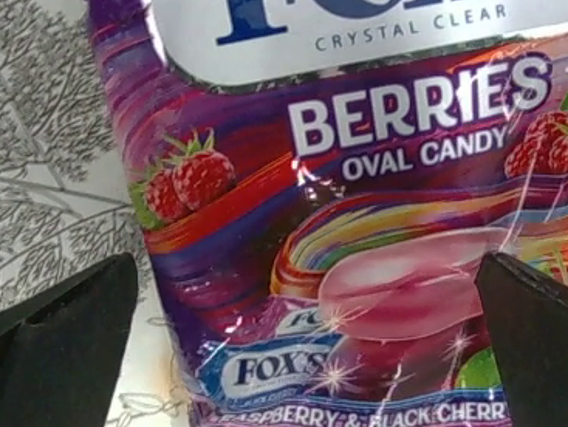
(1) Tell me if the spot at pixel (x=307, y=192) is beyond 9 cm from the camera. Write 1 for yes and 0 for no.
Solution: 1
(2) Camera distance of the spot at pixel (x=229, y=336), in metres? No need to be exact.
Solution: 0.14 m
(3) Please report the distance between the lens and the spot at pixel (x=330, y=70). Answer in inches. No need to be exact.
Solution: 5 in
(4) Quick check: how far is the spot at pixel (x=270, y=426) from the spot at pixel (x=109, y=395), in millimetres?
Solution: 40 mm
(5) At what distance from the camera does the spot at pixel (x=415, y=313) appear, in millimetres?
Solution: 139 mm
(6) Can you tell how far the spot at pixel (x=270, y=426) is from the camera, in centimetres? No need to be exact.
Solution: 15 cm
